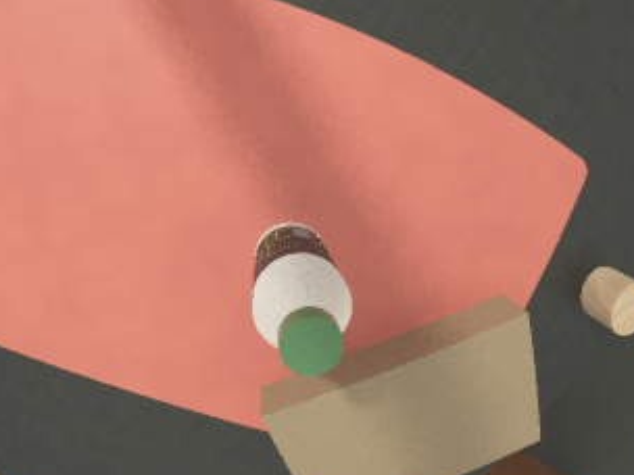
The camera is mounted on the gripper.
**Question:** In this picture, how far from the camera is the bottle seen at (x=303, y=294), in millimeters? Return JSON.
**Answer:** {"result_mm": 220}

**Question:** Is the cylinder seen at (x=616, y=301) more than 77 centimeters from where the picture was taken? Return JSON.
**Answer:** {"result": false}

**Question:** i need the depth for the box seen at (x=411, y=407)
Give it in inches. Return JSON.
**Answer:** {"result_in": 13}

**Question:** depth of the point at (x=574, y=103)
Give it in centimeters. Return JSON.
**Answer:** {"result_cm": 35}

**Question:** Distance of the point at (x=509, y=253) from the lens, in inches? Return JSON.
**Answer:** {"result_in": 15}

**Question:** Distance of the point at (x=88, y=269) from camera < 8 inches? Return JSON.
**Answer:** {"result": false}

